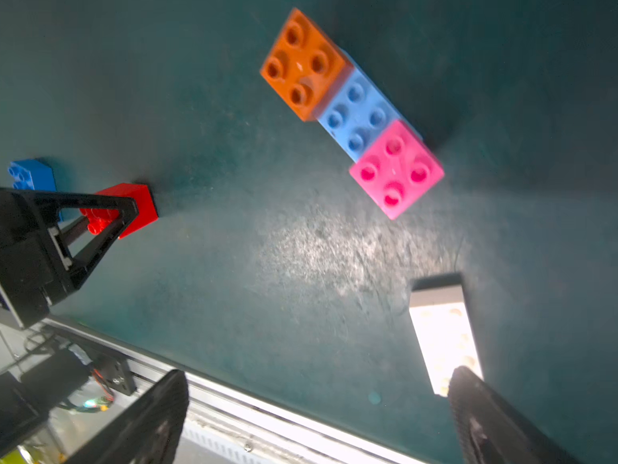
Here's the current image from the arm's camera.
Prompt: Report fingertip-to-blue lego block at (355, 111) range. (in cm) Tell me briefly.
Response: About 12.4 centimetres from the blue lego block at (355, 111).

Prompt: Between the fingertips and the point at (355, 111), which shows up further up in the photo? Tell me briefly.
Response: The point at (355, 111) is further up in the photo.

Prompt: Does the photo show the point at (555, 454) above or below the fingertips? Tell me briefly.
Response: The point at (555, 454) appears below the fingertips in the photo.

